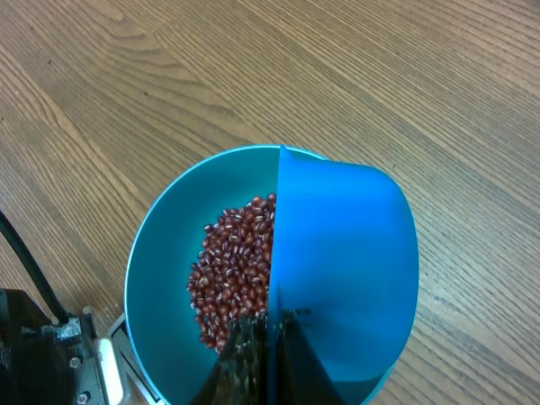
<question>Along the tool's pointing axis, how far past the tip is the blue scoop @ <343, 276>, in m? Digits only.</question>
<answer>0.010</answer>
<question>State whether the blue scoop @ <343, 276> appears left or right of the gripper.</question>
<answer>right</answer>
<question>In the wrist-mounted camera's frame, is an up or a down shift needed to point at the blue scoop @ <343, 276>?</question>
<answer>up</answer>
